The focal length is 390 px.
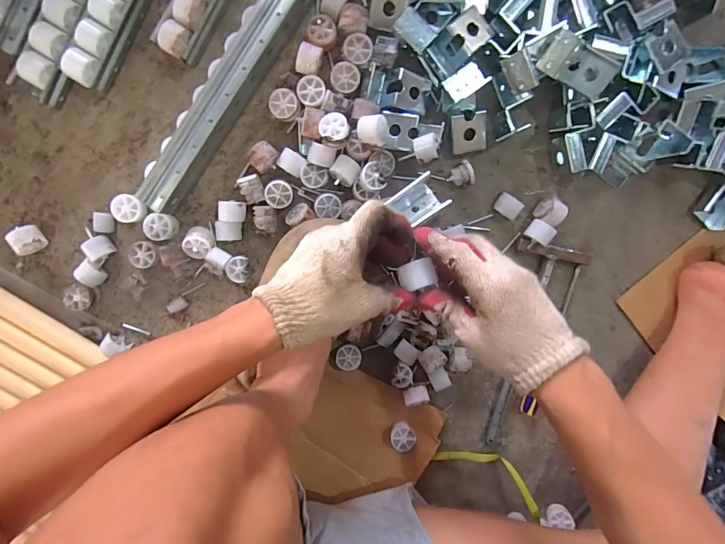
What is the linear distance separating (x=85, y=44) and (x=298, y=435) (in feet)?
1.821

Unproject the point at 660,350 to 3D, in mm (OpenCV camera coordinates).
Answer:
(428, 113, 554)

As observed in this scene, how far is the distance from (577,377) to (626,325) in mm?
355

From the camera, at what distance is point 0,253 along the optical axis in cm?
50.9

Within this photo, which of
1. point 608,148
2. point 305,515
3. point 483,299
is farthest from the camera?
point 608,148

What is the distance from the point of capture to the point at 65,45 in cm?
44.0

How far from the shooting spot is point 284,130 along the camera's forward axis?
0.505 metres

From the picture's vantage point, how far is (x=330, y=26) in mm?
466

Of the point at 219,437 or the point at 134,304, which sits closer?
the point at 219,437

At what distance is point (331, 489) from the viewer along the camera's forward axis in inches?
21.66

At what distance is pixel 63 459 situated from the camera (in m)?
0.237

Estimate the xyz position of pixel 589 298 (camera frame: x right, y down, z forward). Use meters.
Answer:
(0.330, 0.038, 0.561)

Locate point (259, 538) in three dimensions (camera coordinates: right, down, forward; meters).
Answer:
(-0.054, 0.141, 0.204)

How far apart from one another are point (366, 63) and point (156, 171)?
11.37 inches

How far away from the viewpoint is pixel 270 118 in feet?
1.651

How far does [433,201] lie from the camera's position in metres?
0.468

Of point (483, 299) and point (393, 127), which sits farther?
point (393, 127)

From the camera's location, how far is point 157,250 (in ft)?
1.614

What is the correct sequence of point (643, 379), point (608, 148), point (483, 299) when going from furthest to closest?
point (643, 379) > point (608, 148) > point (483, 299)

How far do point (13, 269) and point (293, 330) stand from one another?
46.4 centimetres

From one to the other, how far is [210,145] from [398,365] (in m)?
0.381

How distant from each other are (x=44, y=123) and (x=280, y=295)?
429 millimetres

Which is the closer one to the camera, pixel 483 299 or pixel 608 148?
pixel 483 299
